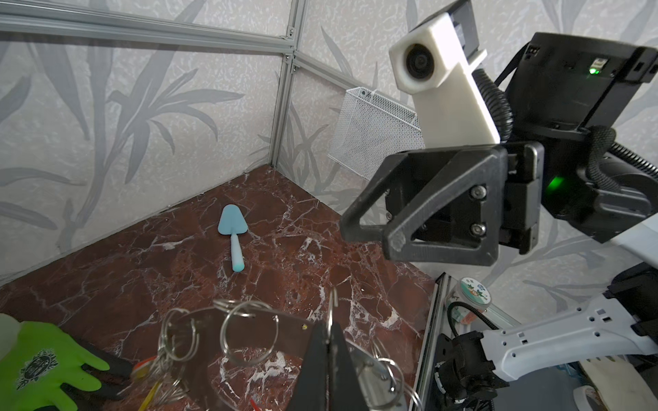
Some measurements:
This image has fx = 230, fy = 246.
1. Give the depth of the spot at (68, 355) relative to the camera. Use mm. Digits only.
348
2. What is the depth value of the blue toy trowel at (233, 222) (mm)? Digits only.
623
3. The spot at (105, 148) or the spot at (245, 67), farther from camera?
spot at (245, 67)
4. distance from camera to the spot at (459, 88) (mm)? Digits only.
140
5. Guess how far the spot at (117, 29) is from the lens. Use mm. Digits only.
366
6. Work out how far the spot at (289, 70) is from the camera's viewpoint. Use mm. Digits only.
727
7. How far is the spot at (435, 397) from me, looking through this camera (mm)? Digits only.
477
